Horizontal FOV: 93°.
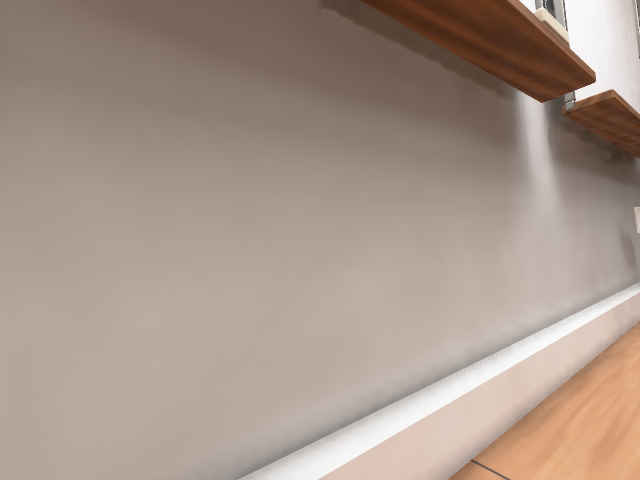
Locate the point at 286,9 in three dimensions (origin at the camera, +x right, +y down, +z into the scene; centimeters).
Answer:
(-4.9, -33.9, 44.6)

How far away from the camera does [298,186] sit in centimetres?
43.3

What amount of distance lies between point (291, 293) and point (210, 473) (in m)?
0.218

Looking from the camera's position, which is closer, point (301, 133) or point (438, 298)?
point (301, 133)

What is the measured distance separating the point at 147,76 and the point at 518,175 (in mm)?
907

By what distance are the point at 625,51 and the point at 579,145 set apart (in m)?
0.822

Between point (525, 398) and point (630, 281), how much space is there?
135.3cm

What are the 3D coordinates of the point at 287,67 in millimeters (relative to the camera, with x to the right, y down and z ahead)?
(-47, -250, 439)

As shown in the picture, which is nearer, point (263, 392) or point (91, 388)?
point (91, 388)

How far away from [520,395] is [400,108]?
2.080 ft

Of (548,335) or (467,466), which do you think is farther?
(548,335)

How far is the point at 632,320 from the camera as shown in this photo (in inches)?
46.95

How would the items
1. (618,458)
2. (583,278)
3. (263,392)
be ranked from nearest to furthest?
(263,392) < (618,458) < (583,278)

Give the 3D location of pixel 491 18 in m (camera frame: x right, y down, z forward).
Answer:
(0.292, -0.377, 0.515)

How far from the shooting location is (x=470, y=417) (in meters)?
0.523

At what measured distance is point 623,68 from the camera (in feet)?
4.735

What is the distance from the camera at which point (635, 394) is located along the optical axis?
0.686 meters

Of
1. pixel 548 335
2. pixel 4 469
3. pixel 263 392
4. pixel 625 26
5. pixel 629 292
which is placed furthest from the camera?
pixel 625 26

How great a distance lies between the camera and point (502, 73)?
685 millimetres

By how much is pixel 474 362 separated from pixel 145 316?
2.099ft

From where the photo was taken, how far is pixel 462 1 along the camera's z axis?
475 mm

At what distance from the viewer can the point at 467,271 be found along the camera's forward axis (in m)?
0.663

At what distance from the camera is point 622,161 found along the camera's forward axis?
1570 mm
